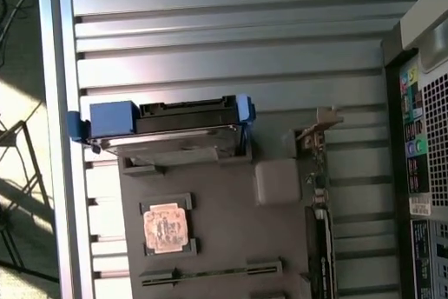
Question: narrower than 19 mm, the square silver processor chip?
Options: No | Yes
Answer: No

